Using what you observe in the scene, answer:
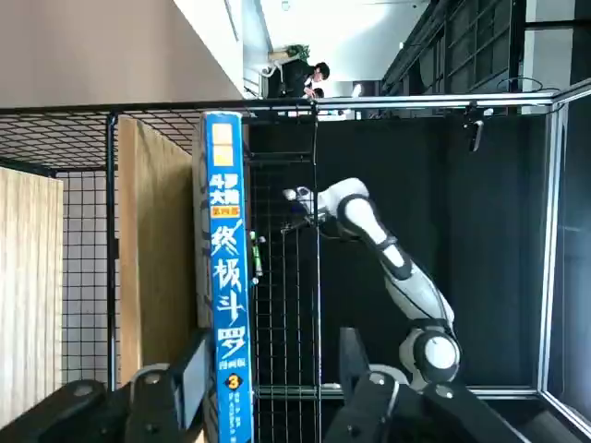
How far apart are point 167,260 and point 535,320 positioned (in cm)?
161.5

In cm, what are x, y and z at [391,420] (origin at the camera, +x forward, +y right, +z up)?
(8.6, 2.3, -4.7)

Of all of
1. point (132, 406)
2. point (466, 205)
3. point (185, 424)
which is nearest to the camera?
point (132, 406)

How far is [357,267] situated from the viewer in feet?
4.485

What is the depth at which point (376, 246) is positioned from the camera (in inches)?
27.63

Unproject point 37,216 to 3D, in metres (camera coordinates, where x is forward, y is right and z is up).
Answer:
(0.301, -0.220, 0.009)

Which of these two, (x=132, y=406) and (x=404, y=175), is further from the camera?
(x=404, y=175)

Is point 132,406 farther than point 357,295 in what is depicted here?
No

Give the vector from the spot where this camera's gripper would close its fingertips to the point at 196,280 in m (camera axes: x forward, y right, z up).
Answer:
(0.050, -0.050, 0.020)

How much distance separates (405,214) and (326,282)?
411mm

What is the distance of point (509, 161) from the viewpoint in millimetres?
1368

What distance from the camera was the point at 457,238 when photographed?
1407 millimetres

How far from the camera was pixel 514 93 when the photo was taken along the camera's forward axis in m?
1.277

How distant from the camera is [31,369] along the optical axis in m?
0.292

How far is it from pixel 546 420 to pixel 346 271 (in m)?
0.888

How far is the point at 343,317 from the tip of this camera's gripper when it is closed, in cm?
128.5

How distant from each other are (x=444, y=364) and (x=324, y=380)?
81.0 cm

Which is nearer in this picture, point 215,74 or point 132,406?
point 132,406

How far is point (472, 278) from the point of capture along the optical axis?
141.5 centimetres

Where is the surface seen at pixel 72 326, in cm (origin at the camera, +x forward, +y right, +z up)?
(33.6, -21.3, -9.4)

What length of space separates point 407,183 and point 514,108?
48.3 centimetres

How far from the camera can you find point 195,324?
0.222m

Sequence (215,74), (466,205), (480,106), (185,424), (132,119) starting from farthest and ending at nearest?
(466,205), (480,106), (215,74), (132,119), (185,424)

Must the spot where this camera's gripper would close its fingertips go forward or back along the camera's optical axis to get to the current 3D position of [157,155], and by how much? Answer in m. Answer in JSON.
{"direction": "forward", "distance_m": 0.031}

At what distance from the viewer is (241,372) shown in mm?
144

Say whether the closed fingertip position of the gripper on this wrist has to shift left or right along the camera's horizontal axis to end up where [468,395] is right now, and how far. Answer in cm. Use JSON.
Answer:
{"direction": "right", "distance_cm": 5.5}

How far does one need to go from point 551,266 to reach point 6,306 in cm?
160.7
